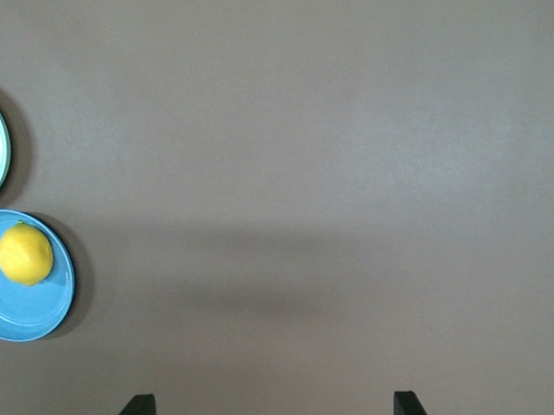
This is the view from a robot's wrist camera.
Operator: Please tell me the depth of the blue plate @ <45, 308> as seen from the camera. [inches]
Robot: around 23.7in
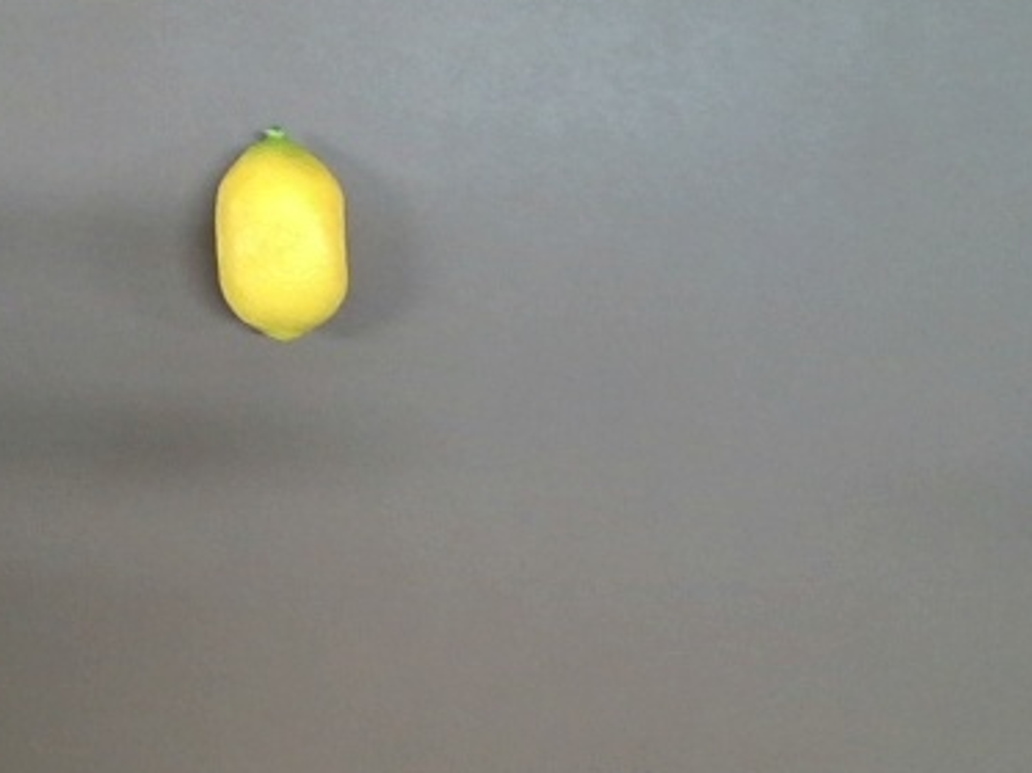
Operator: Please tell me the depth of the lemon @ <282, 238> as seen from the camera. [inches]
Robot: around 17.9in
